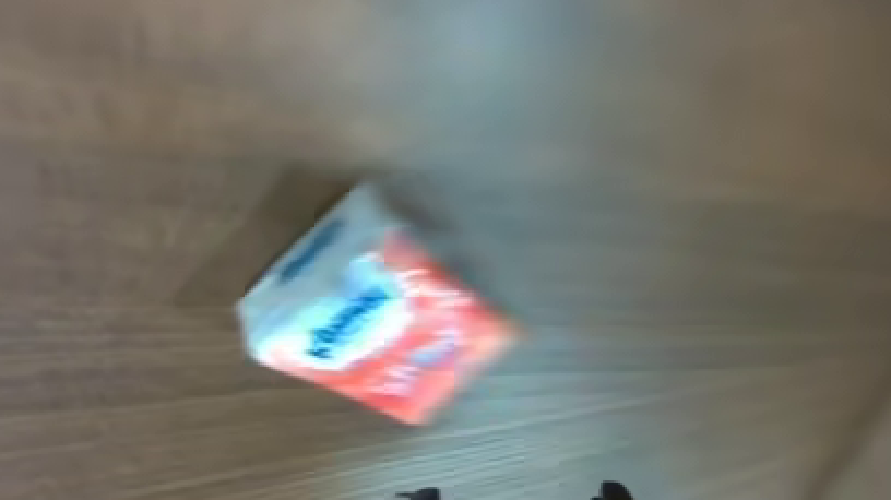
How long is the packet, measured along its longest visible side? No need to be exact. Roughly 0.07 metres
